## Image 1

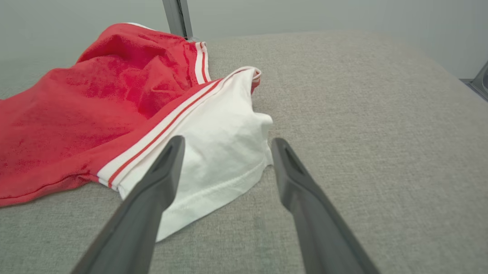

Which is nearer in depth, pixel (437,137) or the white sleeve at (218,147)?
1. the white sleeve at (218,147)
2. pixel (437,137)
1
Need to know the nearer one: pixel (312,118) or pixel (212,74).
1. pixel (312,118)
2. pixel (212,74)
1
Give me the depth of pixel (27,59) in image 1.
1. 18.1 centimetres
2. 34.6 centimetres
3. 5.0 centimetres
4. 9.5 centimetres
2
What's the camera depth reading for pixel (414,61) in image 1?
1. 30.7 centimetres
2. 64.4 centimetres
1
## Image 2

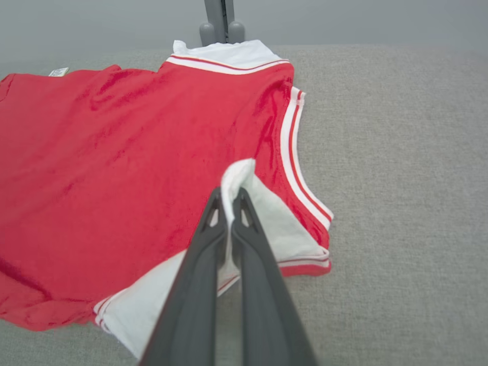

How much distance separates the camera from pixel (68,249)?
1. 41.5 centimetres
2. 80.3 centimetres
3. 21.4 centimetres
3
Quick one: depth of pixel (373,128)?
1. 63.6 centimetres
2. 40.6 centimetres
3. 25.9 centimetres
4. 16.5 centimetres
3
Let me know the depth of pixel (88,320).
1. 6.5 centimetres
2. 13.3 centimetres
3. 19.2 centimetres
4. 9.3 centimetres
3
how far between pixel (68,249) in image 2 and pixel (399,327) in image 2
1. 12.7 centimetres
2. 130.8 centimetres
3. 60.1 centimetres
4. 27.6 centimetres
4
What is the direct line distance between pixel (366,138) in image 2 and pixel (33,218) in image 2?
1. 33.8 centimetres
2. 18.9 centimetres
1
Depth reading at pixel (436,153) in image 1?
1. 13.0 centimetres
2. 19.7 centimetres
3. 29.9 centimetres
2
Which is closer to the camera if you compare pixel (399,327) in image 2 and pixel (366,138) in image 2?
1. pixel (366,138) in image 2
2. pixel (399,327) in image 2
2
